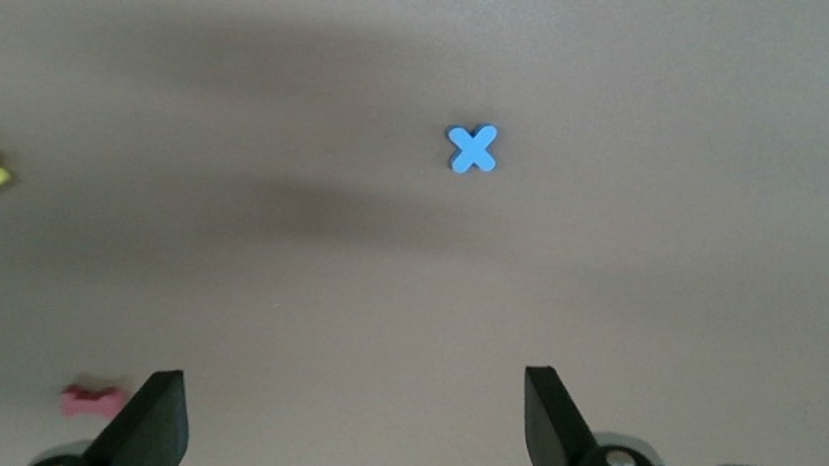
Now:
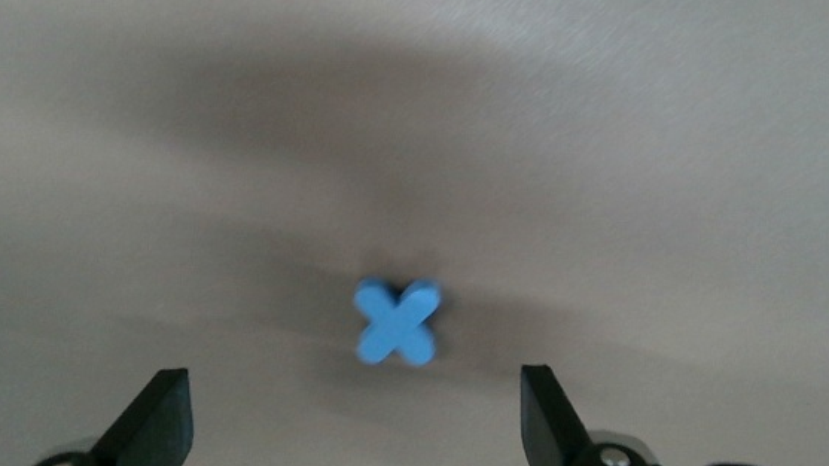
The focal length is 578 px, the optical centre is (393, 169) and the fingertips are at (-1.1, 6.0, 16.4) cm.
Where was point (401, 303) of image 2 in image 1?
[476, 135]
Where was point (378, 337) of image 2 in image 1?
[464, 156]
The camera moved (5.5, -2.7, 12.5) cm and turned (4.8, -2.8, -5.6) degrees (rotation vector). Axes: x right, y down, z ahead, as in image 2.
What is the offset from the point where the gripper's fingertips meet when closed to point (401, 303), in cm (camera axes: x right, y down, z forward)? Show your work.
In image 1: (476, 135)
Lens distortion: small
With the camera's turn undone = (476, 135) rotated by (-4.8, 2.8, 5.6) degrees = (506, 193)
Shift in y = 193 − 303 = -110 px
Pixels from centre = 193 − 169 = 24 px
Depth = (focal length × move down − pixels from centre × move ahead) ÷ shift = (578 × (-2.7) − 24 × 12.5) ÷ (-110) = (-1560.6 − 300) ÷ (-110) = -1860.6 ÷ (-110) = 16.9 cm
Right of the camera = (x − centre x) × depth ÷ focal length = (401 − 393) × 16.9 ÷ 578 = 0.2 cm
Down from the camera = (y − centre y) × depth ÷ focal length = (303 − 169) × 16.9 ÷ 578 = 3.9 cm
From the fingertips = (right, down, depth) − fingertips = (0.2, 3.9, 16.9) − (-1.1, 6.0, 16.4) = (1.3, -2.1, 0.5) cm
Would closing now pinch that exact spot? no
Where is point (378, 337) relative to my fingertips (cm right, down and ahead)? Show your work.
In image 1: (464, 156)
Lens distortion: small
With the camera's turn undone = (464, 156) rotated by (-4.8, 2.8, 5.6) degrees = (492, 213)
Shift in y = 213 − 337 = -124 px
Pixels from centre = 213 − 169 = 44 px
Depth = (focal length × move down − pixels from centre × move ahead) ÷ shift = (578 × (-2.7) − 44 × 12.5) ÷ (-124) = (-1560.6 − 550) ÷ (-124) = -2110.6 ÷ (-124) = 17.0 cm
Right of the camera = (x − centre x) × depth ÷ focal length = (378 − 393) × 17.0 ÷ 578 = -0.4 cm
Down from the camera = (y − centre y) × depth ÷ focal length = (337 − 169) × 17.0 ÷ 578 = 4.9 cm
From the fingertips = (right, down, depth) − fingertips = (-0.4, 4.9, 17.0) − (-1.1, 6.0, 16.4) = (0.7, -1.1, 0.6) cm
Would closing now pinch that exact spot? maybe
